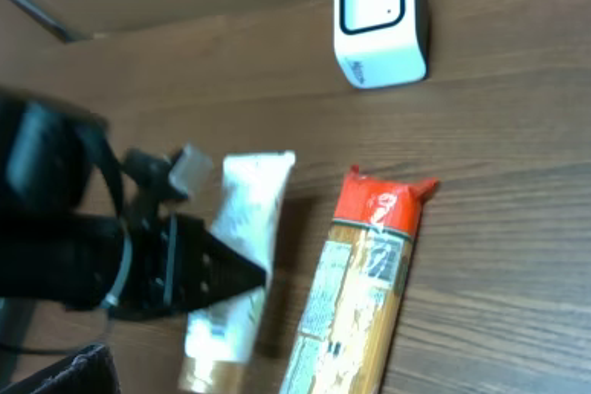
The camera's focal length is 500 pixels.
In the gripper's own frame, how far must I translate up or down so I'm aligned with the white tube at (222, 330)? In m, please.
In the gripper's frame, the vertical correction needed to align with the white tube at (222, 330) is 0.201 m down.
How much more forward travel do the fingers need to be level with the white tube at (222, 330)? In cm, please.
Along the gripper's pointing direction, the white tube at (222, 330) lies ahead of the fingertips by 24.7 cm.
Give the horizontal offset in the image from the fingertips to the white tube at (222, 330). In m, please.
Compared with the fingertips, the white tube at (222, 330) sits off to the side by 0.110 m to the left.
